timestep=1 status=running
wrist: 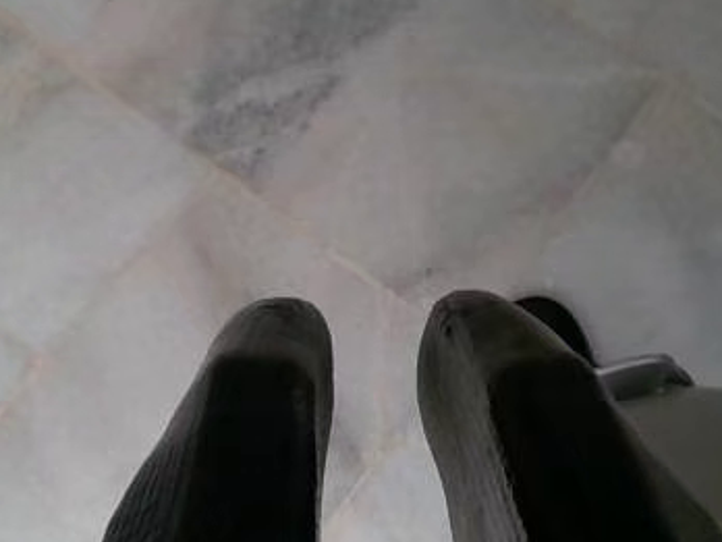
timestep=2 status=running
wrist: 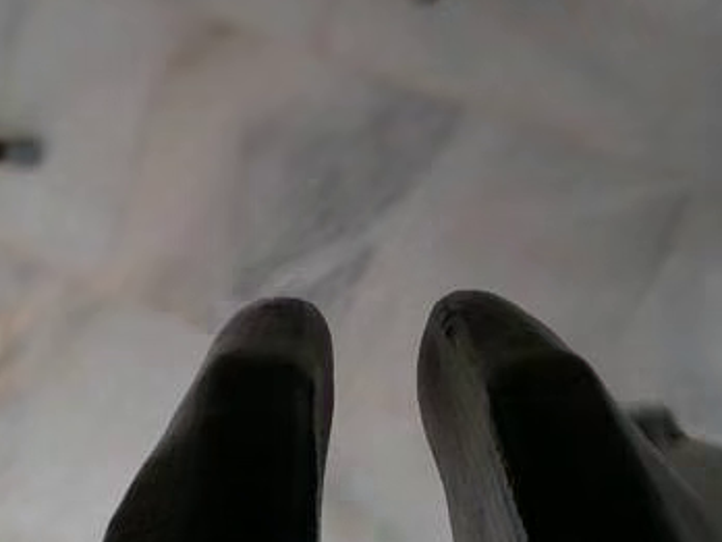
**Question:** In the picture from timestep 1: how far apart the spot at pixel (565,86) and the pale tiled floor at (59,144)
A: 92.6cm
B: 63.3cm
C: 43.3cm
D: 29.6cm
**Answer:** C

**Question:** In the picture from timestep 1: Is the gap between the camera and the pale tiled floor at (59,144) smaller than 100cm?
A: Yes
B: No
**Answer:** A

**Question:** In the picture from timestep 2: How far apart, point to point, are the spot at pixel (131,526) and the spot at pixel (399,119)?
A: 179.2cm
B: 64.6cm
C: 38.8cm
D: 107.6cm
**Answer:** B

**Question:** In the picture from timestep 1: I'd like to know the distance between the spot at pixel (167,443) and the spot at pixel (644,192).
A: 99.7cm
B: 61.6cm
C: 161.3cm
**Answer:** B

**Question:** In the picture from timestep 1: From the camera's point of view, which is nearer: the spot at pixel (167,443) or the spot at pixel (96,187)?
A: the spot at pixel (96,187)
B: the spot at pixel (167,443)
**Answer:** B

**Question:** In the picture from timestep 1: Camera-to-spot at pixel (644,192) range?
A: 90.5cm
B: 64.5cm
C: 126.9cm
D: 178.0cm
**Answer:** B

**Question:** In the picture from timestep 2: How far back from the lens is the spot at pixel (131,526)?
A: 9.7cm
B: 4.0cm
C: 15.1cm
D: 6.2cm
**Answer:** D

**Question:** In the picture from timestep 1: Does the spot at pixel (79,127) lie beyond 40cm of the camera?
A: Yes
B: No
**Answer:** A

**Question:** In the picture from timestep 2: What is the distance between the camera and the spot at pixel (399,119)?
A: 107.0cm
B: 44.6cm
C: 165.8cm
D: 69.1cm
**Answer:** D

